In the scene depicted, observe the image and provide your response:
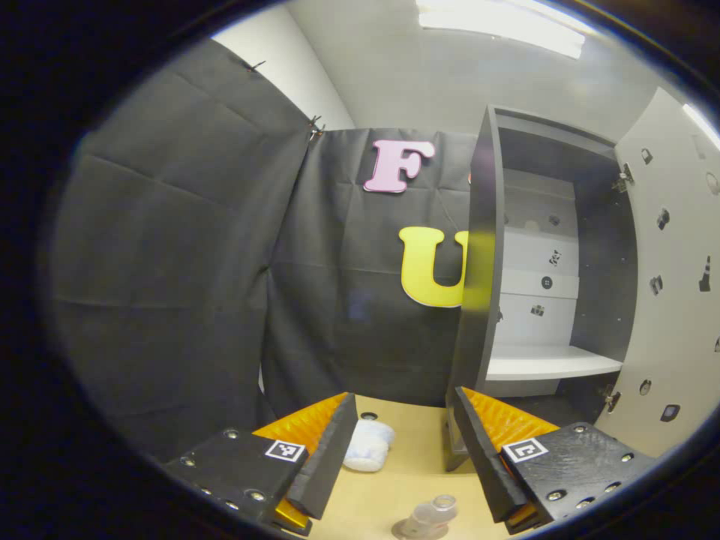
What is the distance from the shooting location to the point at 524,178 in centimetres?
63.3

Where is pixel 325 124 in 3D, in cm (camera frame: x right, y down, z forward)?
(-27.9, -108.6, 131.0)

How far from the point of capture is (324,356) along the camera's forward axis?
0.92 metres

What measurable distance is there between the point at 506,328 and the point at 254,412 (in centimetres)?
110.5

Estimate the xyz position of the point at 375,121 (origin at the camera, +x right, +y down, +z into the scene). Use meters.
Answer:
(0.093, -2.171, 2.536)

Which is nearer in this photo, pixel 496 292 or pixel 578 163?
pixel 496 292

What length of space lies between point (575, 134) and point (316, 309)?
112.5 cm

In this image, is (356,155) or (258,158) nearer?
(258,158)

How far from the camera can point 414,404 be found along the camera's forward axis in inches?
31.54

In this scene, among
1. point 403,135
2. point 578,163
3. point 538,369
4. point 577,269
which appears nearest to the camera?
point 538,369

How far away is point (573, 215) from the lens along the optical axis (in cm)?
55.9

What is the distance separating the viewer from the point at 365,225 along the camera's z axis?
3.207 ft

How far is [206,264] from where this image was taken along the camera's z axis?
2.404 ft

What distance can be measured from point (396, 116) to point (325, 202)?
226.9 centimetres

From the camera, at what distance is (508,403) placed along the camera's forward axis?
50.8cm

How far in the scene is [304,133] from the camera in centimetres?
114.9

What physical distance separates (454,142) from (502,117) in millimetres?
687
